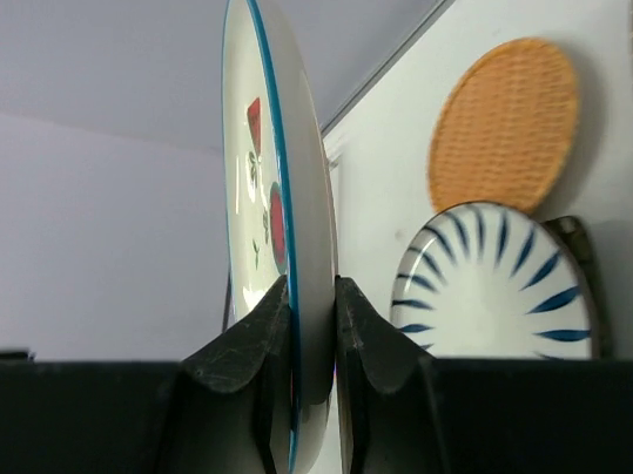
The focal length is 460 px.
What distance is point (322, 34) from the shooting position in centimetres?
64.5

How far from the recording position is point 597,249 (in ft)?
1.015

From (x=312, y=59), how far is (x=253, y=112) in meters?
0.517

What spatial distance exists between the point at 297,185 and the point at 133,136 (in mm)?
955

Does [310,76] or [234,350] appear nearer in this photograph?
[234,350]

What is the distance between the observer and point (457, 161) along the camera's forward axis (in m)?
0.446

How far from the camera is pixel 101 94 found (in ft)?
2.669

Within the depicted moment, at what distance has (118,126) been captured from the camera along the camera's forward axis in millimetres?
927

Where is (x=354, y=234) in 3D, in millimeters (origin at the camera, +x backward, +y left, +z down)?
(-666, -54, -5)

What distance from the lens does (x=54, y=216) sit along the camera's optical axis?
2.875 feet

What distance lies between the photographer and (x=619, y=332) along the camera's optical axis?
0.287 metres

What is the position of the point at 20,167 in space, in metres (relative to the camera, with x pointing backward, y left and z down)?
(-0.873, 0.568, -0.134)

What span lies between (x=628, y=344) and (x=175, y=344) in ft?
2.614

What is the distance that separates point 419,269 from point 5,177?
0.818 m

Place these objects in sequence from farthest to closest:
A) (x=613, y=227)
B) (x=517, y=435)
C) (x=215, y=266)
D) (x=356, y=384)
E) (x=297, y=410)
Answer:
1. (x=215, y=266)
2. (x=613, y=227)
3. (x=297, y=410)
4. (x=356, y=384)
5. (x=517, y=435)

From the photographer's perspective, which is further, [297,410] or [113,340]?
[113,340]

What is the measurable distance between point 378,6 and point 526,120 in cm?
31.0

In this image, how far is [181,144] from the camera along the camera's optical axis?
0.999m

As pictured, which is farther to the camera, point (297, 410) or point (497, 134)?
point (497, 134)

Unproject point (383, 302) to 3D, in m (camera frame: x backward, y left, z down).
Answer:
(-0.559, -0.080, 0.078)

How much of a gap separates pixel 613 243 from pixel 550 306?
0.189 feet

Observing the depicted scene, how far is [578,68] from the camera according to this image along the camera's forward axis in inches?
13.68

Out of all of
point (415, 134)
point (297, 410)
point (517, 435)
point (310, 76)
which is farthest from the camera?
point (310, 76)
